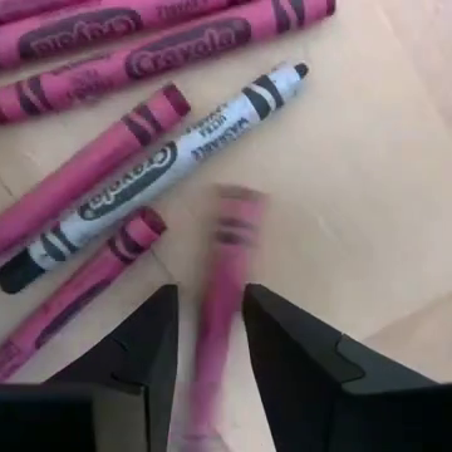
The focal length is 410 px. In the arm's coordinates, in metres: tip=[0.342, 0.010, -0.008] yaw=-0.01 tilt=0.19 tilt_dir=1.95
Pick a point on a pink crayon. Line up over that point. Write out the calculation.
Pink crayon: pixel (143, 227)
Where the gripper would land: (219, 298)
Gap right in the picture ≈ -0.019 m
Gap up in the picture ≈ 0.020 m
Picture right, in the arm's axes = (cos(yaw), sin(yaw)) = (cos(-0.01), sin(-0.01)) = (1.000, -0.010)
Picture up, in the arm's axes = (-sin(yaw), cos(yaw)) = (0.010, 1.000)
Move = gap right × picture right + gap up × picture up = -0.019 × (1.000, -0.010) + 0.020 × (0.010, 1.000) = (-0.019, 0.020) m
Goal = tip + move = (0.342, 0.010) + (-0.019, 0.020) = (0.323, 0.030) m
Distance to move = √((-0.019)² + 0.020²) = 0.028 m
Lined up before moving (within 0.02 m)? 0.028 ≥ 0.02, so no
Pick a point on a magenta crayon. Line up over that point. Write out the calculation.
Magenta crayon: pixel (157, 114)
Where the gripper would land: (219, 298)
Gap right in the picture ≈ -0.015 m
Gap up in the picture ≈ 0.047 m
Picture right, in the arm's axes = (cos(yaw), sin(yaw)) = (cos(-0.01), sin(-0.01)) = (1.000, -0.010)
Picture up, in the arm's axes = (-sin(yaw), cos(yaw)) = (0.010, 1.000)
Move = gap right × picture right + gap up × picture up = -0.015 × (1.000, -0.010) + 0.047 × (0.010, 1.000) = (-0.015, 0.047) m
Goal = tip + move = (0.342, 0.010) + (-0.015, 0.047) = (0.327, 0.057) m
Distance to move = √((-0.015)² + 0.047²) = 0.049 m
Lined up before moving (within 0.02 m)? 0.049 ≥ 0.02, so no
